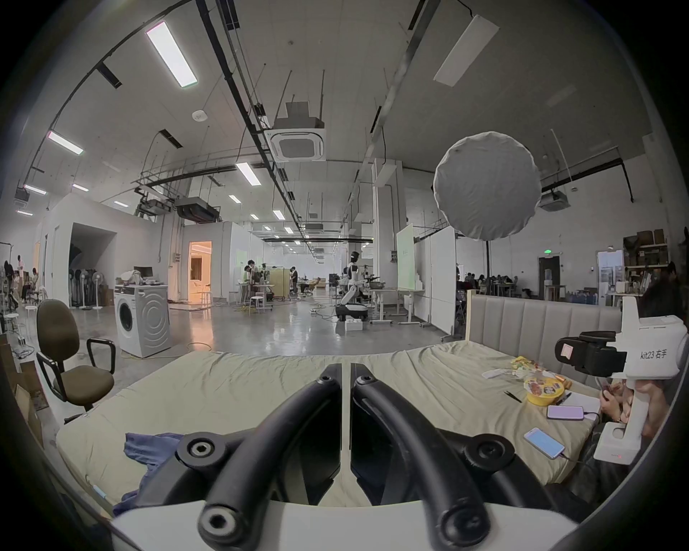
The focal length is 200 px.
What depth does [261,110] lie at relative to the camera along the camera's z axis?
3.752 meters

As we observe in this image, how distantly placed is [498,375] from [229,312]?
584.9 cm

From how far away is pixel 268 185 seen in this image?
6.819 m

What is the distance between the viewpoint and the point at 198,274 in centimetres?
636.7

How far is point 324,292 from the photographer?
25.599 ft

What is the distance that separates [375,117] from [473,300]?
5.330m

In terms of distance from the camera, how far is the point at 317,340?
3107 mm

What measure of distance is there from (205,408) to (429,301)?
12.825ft

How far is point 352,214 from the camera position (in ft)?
26.681

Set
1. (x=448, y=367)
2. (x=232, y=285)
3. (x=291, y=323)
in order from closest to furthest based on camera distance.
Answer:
(x=448, y=367) < (x=291, y=323) < (x=232, y=285)

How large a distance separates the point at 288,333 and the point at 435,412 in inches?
130.03

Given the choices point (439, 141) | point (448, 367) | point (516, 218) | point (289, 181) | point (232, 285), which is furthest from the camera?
point (289, 181)

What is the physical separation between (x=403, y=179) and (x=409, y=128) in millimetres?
2139

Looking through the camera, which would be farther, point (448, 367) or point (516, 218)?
point (516, 218)

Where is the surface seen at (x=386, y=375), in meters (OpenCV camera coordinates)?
(0.205, 0.487, 0.918)

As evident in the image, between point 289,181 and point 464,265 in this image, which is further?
point 464,265

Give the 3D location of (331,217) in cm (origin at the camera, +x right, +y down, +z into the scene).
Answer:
(-59.0, -251.1, 848.0)

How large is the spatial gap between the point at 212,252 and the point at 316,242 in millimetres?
4037

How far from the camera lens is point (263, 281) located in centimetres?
631.8

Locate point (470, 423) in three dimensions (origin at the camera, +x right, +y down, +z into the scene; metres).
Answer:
(0.414, 0.485, 0.471)

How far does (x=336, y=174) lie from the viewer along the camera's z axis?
7244 mm

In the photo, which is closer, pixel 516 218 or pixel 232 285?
pixel 516 218

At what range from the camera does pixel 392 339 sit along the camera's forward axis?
10.135 feet
